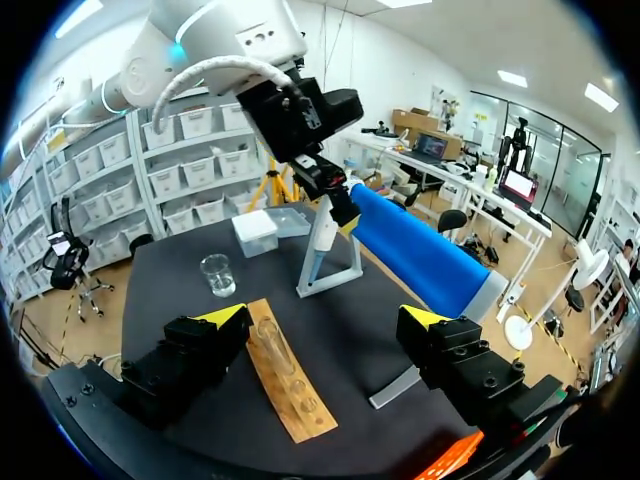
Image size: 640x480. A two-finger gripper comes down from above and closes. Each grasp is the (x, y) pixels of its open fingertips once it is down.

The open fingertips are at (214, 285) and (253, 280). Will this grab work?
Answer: No

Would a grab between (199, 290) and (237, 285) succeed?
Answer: No

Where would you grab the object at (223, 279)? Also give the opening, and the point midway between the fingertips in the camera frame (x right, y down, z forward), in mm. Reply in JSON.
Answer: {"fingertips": [[202, 281], [235, 268]], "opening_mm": 85, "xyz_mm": [-237, 94, 427]}

